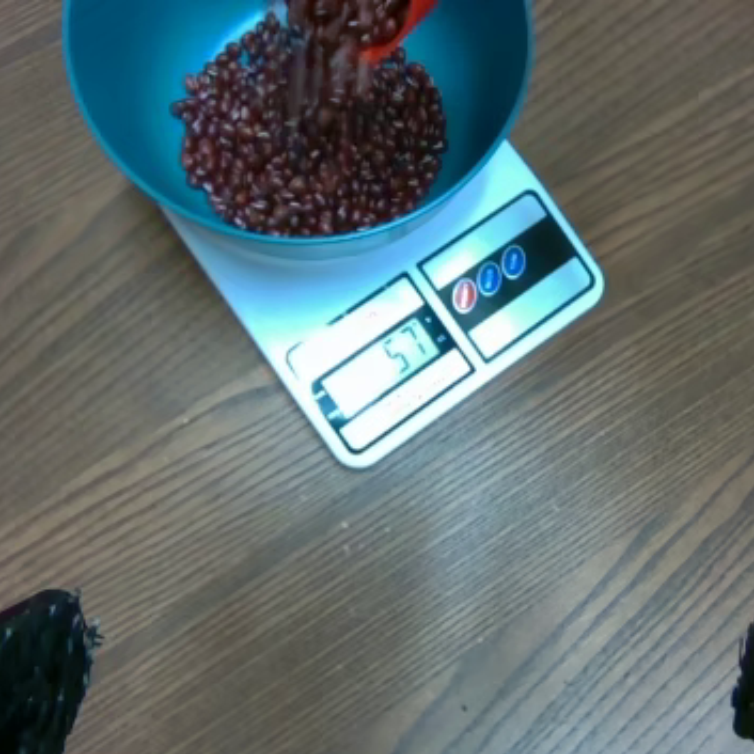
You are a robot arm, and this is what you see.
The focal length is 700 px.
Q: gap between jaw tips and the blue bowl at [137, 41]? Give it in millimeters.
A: It measures 276 millimeters.
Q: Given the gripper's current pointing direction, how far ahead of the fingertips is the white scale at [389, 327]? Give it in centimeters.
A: Roughly 22.4 centimeters.
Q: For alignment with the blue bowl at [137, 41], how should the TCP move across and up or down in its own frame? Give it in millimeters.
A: The alignment correction needed for the blue bowl at [137, 41] in the end effector's frame is 116 millimeters left and 75 millimeters up.
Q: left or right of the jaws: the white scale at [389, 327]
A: The white scale at [389, 327]? left.
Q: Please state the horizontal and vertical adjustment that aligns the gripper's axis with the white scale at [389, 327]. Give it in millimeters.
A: Move the gripper 17 millimeters left and 42 millimeters down.
